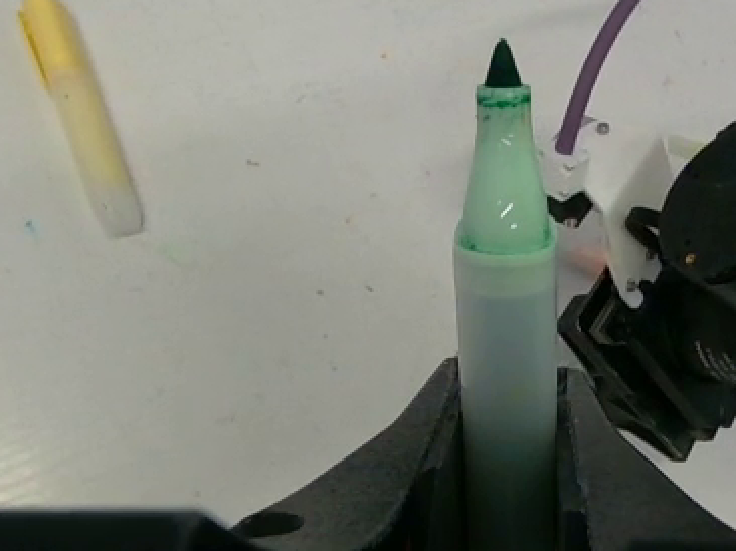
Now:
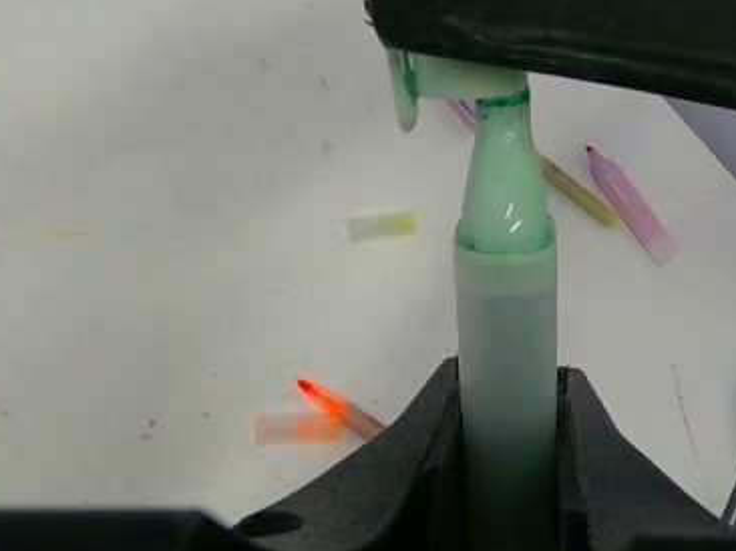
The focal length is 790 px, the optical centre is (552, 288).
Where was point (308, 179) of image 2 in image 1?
[649, 98]
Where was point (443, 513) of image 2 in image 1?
on the gripper
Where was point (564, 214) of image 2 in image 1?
out of view
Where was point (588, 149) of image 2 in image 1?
out of view
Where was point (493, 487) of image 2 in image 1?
on the gripper
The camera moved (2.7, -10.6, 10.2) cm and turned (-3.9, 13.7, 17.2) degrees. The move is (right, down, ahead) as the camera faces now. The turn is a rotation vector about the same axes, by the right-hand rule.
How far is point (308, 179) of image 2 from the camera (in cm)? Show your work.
In image 1: (649, 98)
Lens distortion: small
Corrected for the turn = (649, 98) rotated by (3.9, -13.7, -17.2) degrees = (391, 47)
Disparity in y = 47 - 179 = -132 px
Pixels from centre = 47 - 288 = -241 px
Depth = (focal length * move down - pixels from centre * move ahead) / disparity = (790 * (-10.6) - (-241) * 10.2) / (-132) = (-8374 - (-2458.2)) / (-132) = -5915.8 / (-132) = 44.8 cm
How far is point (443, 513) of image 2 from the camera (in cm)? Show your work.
In image 1: it moves with the camera, so can't triangulate
Depth by eye: about 8.2 cm
